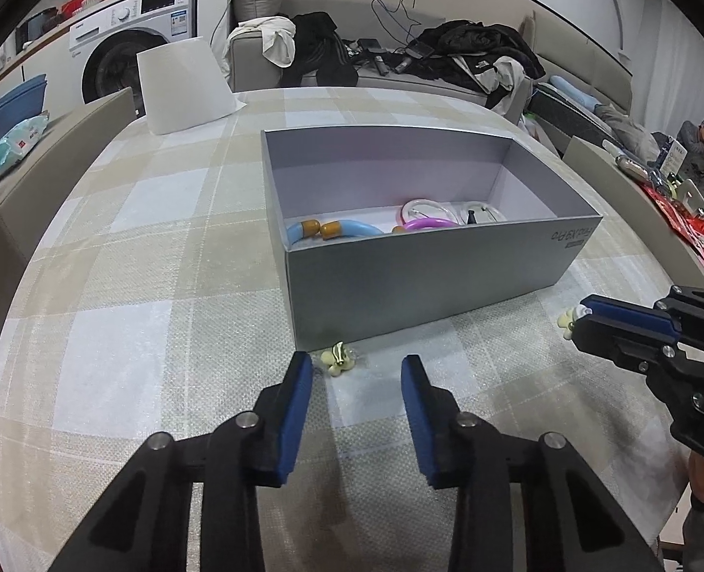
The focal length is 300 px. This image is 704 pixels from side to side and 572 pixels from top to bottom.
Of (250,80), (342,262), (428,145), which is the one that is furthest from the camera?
(250,80)

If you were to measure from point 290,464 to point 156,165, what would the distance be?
0.966ft

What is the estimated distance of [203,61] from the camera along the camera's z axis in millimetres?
261

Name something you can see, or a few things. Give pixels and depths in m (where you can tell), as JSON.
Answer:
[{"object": "checked tablecloth", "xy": [160, 260], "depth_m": 0.158}, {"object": "yellow-green flower earring", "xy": [336, 359], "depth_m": 0.123}, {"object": "grey box", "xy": [417, 278], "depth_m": 0.114}, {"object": "bangles", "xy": [334, 228]}]

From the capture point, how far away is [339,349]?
125mm

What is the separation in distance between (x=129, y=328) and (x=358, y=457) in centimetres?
13.0

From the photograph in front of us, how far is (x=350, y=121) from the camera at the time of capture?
32.5 centimetres

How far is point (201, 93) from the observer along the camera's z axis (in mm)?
279

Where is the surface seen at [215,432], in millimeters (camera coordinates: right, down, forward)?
(-37, 40, 69)

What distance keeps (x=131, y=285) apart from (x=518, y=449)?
0.198m

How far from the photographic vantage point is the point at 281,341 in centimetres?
13.5

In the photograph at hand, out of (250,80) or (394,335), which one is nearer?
(394,335)

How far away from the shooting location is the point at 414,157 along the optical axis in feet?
0.590

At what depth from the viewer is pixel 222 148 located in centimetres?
25.7

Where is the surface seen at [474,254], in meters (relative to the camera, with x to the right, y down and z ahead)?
(0.049, -0.013, 0.114)

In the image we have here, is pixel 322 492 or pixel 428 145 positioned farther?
pixel 428 145

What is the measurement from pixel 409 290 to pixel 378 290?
0.047 ft

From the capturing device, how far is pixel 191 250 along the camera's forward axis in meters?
0.166
